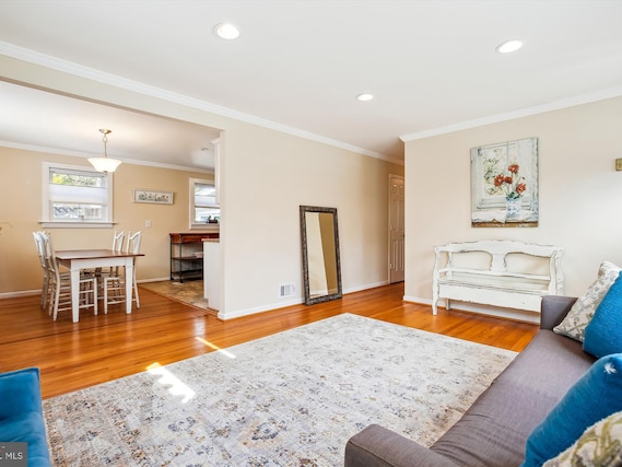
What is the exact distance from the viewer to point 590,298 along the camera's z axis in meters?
1.81

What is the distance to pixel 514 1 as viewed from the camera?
1.99 m

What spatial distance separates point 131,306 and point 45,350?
151 centimetres

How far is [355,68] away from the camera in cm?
277

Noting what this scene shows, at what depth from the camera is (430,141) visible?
452 cm

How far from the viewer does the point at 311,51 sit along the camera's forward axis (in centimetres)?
250

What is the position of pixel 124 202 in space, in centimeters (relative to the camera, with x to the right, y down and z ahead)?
(-355, -58, 593)

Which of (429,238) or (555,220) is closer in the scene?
(555,220)

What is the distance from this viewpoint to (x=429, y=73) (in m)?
2.88

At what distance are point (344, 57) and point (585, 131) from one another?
8.92 ft

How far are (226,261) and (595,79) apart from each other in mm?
4076

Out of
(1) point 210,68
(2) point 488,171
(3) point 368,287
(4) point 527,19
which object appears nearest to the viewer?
(4) point 527,19

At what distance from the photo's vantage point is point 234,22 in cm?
213

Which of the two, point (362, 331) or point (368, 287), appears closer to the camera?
point (362, 331)

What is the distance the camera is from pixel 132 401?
1.88 m

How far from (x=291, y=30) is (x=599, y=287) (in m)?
2.48

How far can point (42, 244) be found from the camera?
3.87 meters

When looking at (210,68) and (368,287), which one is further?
(368,287)

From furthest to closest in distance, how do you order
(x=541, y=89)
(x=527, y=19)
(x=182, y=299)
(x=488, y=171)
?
(x=182, y=299)
(x=488, y=171)
(x=541, y=89)
(x=527, y=19)

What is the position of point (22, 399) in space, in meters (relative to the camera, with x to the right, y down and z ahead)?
(-1.06, 0.61, 1.14)

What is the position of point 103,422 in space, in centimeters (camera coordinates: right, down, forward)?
(-112, 101, 167)

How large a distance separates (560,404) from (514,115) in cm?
405

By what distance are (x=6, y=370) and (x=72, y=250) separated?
9.93 feet
